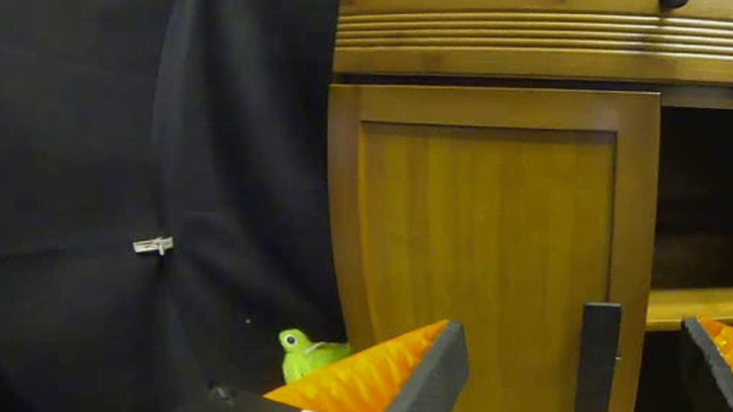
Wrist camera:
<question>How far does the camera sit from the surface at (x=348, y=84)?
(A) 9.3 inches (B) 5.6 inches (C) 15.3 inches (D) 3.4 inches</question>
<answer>C</answer>
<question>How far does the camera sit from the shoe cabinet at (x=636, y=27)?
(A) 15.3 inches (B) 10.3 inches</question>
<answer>B</answer>
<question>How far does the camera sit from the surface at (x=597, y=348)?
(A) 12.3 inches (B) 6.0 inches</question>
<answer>A</answer>
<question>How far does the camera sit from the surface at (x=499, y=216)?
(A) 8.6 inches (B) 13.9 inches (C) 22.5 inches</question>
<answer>B</answer>
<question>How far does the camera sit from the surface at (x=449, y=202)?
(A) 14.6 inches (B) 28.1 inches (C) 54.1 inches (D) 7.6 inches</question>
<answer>A</answer>
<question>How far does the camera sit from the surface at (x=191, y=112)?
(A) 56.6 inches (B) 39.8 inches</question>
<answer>B</answer>
